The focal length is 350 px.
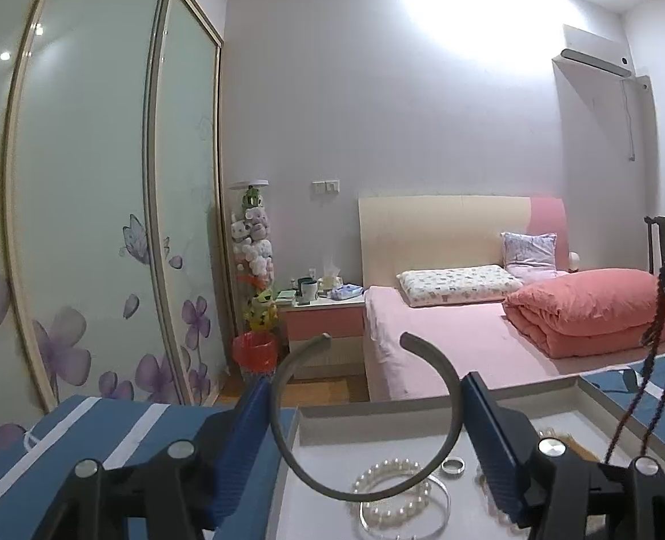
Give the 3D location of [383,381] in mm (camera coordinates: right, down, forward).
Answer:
(176, 390, 1177)

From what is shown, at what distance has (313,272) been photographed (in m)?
2.271

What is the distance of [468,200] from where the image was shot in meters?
2.123

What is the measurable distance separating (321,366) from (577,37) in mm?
3106

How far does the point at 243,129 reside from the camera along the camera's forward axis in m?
2.147

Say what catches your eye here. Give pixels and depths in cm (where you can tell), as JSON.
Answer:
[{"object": "pearl bracelet", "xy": [397, 498]}, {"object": "thin silver bangle", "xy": [426, 526]}, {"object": "grey open bangle", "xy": [312, 478]}, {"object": "small ring", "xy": [453, 466]}, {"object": "striped blue cloth", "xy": [83, 435], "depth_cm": 31.9}]

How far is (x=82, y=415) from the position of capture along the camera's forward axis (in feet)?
1.193

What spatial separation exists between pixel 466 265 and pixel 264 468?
209.0 cm

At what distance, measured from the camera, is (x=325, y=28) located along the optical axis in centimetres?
202.5

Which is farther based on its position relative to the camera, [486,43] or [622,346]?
[486,43]

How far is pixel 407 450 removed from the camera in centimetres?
29.7

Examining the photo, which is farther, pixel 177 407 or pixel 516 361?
pixel 516 361

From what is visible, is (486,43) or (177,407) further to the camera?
(486,43)

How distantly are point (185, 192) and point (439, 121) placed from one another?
162.3 cm

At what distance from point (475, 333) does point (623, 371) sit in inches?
40.83

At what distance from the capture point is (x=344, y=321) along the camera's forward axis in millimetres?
1940

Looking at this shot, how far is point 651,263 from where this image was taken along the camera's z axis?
69.32 inches

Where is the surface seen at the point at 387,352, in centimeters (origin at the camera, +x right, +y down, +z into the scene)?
(20.9, 31.5, 130.5)
